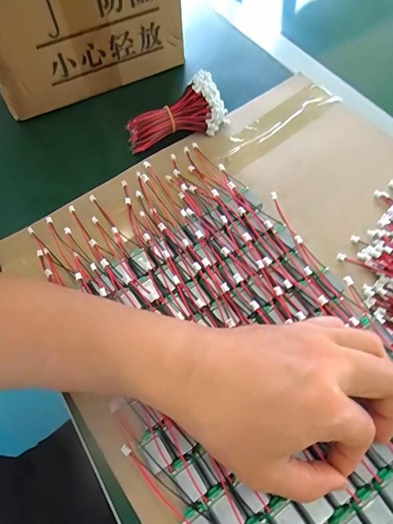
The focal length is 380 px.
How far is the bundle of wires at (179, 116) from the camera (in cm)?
40.6
